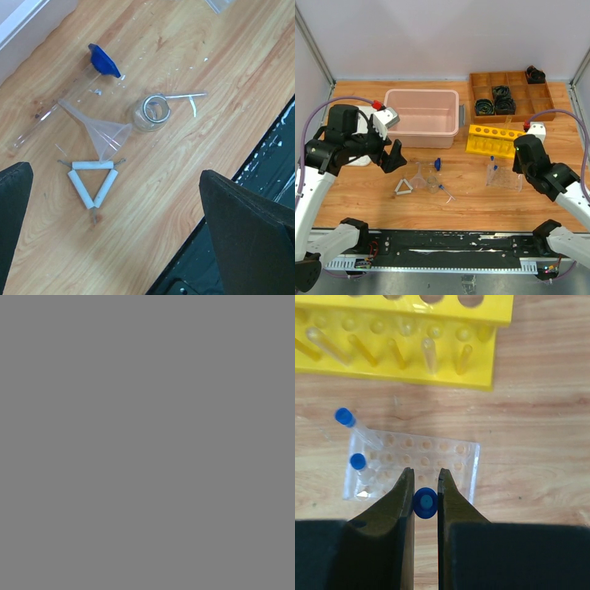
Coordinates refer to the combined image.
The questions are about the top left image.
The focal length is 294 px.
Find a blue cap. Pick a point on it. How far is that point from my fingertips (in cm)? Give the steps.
Where the fingertips would meet: pixel (114, 171), depth ≈ 14.9 cm
Blue cap: pixel (103, 61), depth ≈ 36.5 cm
Forward = object depth - fingertip depth = 36.5 - 14.9 = 21.6 cm
Right of the fingertips ≈ -1.5 cm
Down from the fingertips ≈ -11.0 cm
Straight-line distance = √(forward² + right² + down²) = √(21.6² + (-1.5)² + (-11.0)²) = 24.3 cm
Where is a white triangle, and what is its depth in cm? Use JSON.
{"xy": [93, 183], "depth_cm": 39.5}
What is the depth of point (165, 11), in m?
0.427
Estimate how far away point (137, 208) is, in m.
0.400
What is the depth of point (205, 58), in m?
0.428
